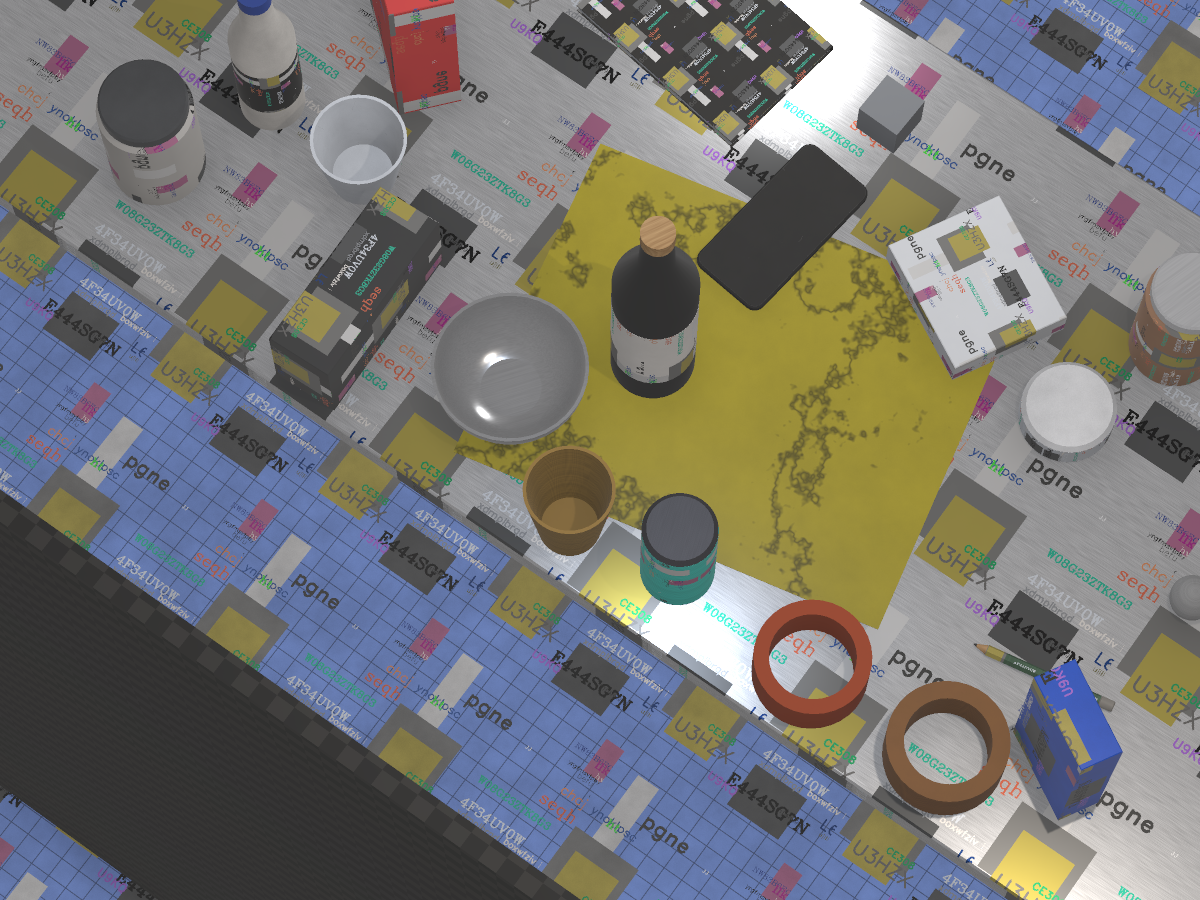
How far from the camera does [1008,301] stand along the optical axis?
360.5 cm

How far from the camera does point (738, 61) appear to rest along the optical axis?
145.85 inches

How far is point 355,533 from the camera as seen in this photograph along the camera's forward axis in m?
4.427

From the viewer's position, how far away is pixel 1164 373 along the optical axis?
3.583 metres

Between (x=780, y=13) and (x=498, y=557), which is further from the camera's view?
(x=498, y=557)

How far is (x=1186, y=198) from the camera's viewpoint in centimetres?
455.8

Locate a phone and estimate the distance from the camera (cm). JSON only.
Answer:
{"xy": [782, 227], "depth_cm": 365.3}

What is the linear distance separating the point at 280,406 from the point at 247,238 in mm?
830

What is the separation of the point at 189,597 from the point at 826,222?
1058mm

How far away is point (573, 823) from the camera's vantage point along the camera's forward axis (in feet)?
14.180

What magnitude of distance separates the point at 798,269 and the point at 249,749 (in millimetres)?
776

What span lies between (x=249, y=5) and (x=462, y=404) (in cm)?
40.3

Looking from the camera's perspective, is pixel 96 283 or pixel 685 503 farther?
pixel 96 283

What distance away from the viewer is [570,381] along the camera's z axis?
359.1 cm

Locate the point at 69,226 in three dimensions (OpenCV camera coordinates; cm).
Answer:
(-48.1, -20.3, 366.1)

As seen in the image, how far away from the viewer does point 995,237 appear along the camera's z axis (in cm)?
362.5

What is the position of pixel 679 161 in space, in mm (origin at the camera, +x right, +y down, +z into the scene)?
(72, -263, 3683)

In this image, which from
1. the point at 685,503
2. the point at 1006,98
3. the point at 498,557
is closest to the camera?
the point at 685,503
